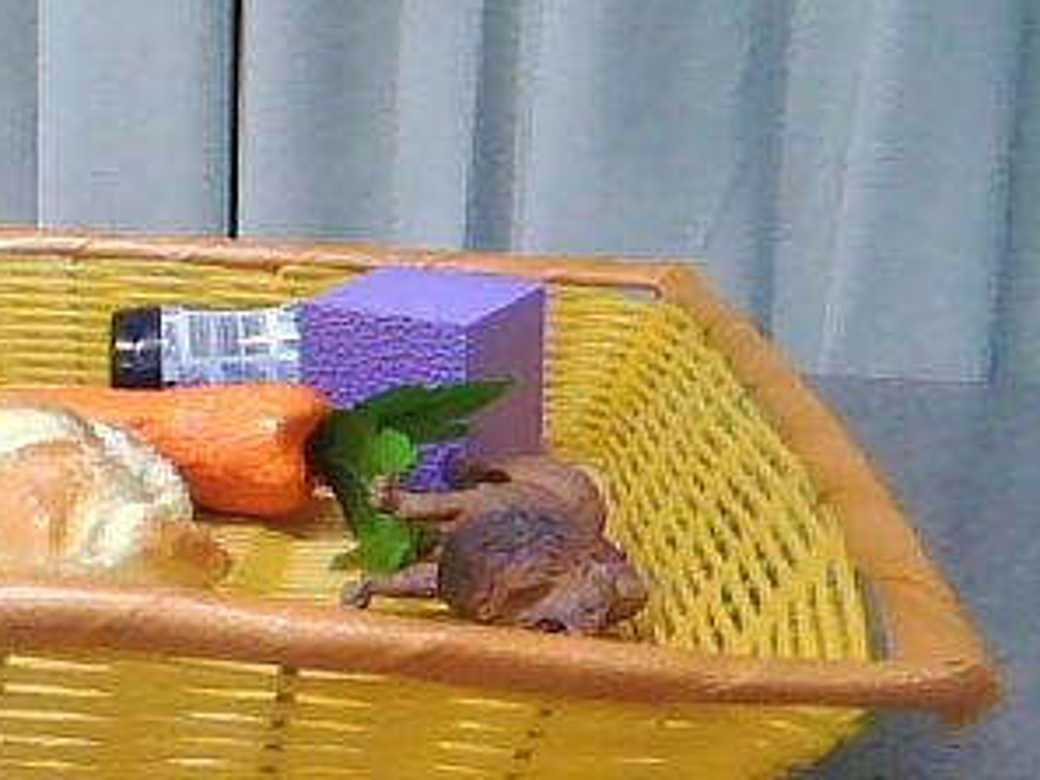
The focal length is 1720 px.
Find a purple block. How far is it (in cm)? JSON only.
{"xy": [390, 327], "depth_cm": 52.5}
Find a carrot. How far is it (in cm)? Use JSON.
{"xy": [232, 442], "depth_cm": 50.4}
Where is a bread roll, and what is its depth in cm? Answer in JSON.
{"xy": [15, 484], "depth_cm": 42.6}
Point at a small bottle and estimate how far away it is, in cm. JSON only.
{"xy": [162, 344], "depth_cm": 57.1}
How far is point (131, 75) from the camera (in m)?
0.75
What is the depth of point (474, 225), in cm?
77.9
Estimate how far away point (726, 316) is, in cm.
52.8
